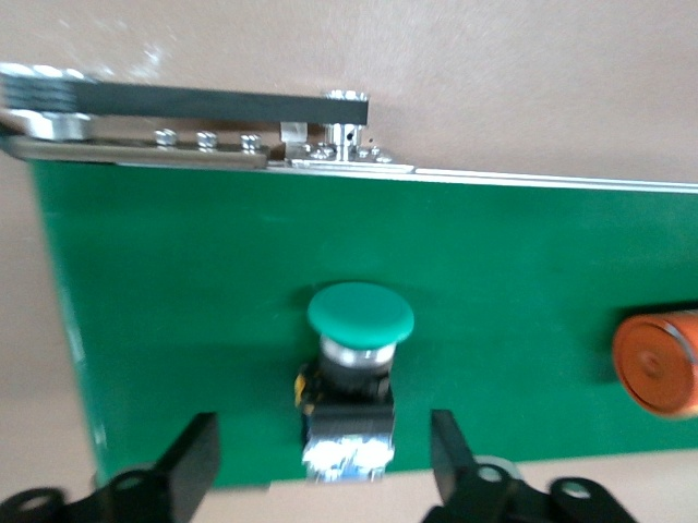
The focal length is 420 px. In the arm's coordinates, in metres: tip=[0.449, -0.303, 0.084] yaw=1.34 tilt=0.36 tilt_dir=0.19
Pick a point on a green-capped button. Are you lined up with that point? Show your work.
Green-capped button: pixel (354, 376)
Where the gripper would land: (325, 425)
Offset right in the picture ≈ 0.013 m
Offset up in the picture ≈ 0.018 m
Picture right, in the arm's axes = (cos(yaw), sin(yaw)) = (cos(1.34), sin(1.34)) = (0.229, 0.973)
Picture up, in the arm's axes = (-sin(yaw), cos(yaw)) = (-0.973, 0.229)
Move = offset right × picture right + offset up × picture up = 0.013 × (0.229, 0.973) + 0.018 × (-0.973, 0.229) = (-0.015, 0.017) m
Target = tip + move = (0.449, -0.303) + (-0.015, 0.017) = (0.434, -0.286) m
Distance to move = √((-0.015)² + 0.017²) = 0.023 m
Lined up (within 0.02 m)? 0.023 ≥ 0.02, so no
